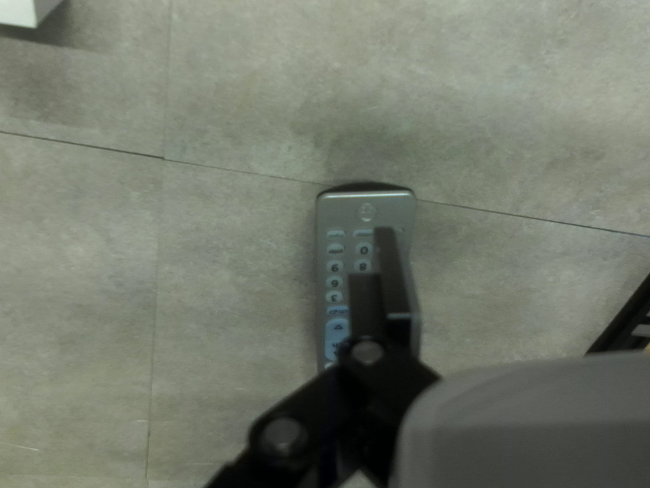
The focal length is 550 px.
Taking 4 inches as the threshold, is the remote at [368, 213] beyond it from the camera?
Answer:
Yes
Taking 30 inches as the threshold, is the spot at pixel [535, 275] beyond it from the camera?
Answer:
No
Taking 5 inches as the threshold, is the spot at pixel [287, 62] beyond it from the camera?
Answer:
Yes
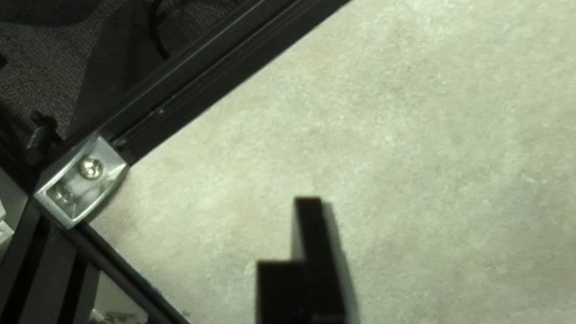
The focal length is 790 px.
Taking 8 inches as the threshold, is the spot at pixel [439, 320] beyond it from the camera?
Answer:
Yes
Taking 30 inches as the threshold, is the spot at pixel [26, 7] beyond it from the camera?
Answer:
No
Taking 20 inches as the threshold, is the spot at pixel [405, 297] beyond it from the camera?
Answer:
No
